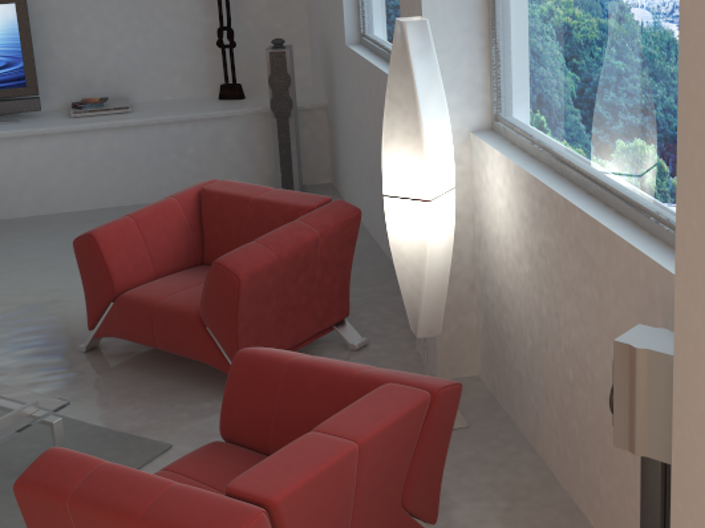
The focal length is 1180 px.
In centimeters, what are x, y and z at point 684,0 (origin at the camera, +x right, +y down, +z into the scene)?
(78, -62, 271)

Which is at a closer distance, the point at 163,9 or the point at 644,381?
the point at 644,381

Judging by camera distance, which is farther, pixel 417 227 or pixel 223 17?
pixel 223 17

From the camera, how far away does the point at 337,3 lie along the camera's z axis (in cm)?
795

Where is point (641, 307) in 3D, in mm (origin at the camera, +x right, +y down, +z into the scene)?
(912, 137, 3677)

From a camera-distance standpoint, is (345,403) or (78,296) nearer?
(345,403)

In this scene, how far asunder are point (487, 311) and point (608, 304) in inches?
56.9

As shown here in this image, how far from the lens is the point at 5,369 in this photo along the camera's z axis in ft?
20.1

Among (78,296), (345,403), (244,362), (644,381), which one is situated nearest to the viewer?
(644,381)

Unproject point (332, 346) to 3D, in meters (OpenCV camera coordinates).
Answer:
(-0.10, 0.42, 6.11)

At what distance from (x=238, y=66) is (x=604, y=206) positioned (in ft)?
18.5

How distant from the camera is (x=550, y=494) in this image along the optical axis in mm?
4613

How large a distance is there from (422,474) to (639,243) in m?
1.06

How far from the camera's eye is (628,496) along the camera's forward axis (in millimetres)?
4001

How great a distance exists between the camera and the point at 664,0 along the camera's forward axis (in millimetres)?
3508

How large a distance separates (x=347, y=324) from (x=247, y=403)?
1.81 meters

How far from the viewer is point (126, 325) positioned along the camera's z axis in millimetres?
5894

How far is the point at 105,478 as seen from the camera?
3.57 m

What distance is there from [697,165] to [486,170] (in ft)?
7.77

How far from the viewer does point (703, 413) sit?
2915mm

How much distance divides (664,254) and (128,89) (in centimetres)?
633

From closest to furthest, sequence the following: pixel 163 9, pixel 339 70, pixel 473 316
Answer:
pixel 473 316, pixel 339 70, pixel 163 9

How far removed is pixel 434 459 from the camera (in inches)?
158
